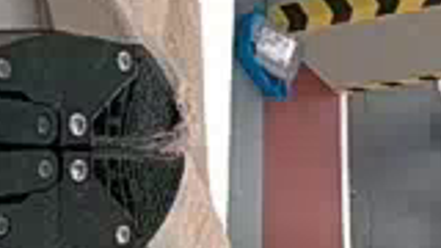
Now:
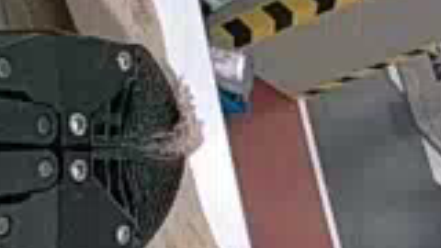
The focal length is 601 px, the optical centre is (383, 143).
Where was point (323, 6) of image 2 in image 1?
[385, 9]
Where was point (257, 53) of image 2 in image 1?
[309, 42]
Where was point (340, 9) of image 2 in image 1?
[401, 15]
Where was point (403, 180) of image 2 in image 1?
[428, 192]
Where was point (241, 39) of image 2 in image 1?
[296, 25]
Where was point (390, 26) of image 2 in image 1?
out of view
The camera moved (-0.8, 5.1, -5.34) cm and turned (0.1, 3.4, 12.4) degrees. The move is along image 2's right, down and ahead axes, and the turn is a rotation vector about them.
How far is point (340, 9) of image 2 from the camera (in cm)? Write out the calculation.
Same point in image 1: (401, 15)
Lens distortion: small
Corrected for the turn = (401, 15) rotated by (-0.1, -3.4, -12.4) degrees = (338, 19)
Parallax in y = 19 − 9 = 10 px
Pixels from centre = 19 − 143 = -124 px
Depth = (focal length × move down − pixels from centre × move ahead) / parallax = (601 × 5.1 − (-124) × (-5.34)) / 10 = (3065.1 − 662.16) / 10 = 2402.94 / 10 = 240.3 cm
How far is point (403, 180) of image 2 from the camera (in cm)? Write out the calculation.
Same point in image 1: (428, 192)
Lens distortion: small
Corrected for the turn = (428, 192) rotated by (-0.1, -3.4, -12.4) degrees = (402, 186)
Parallax in y = 186 − 180 = 6 px, too small to triangulate
Estimated depth ≈ 521.5 cm
